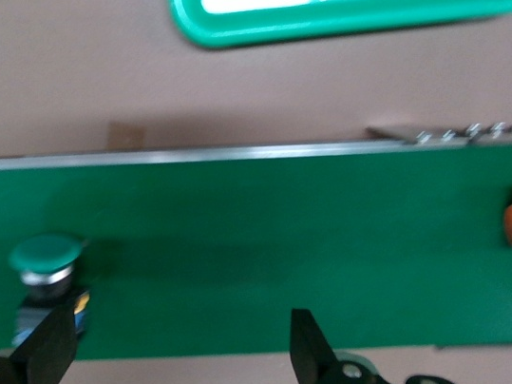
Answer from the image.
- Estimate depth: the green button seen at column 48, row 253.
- It's 227 millimetres away.
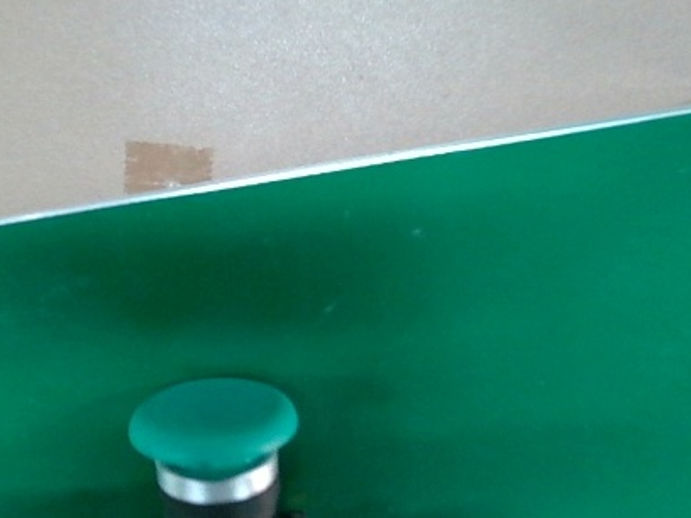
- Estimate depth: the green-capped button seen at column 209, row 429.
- It's 153 millimetres away.
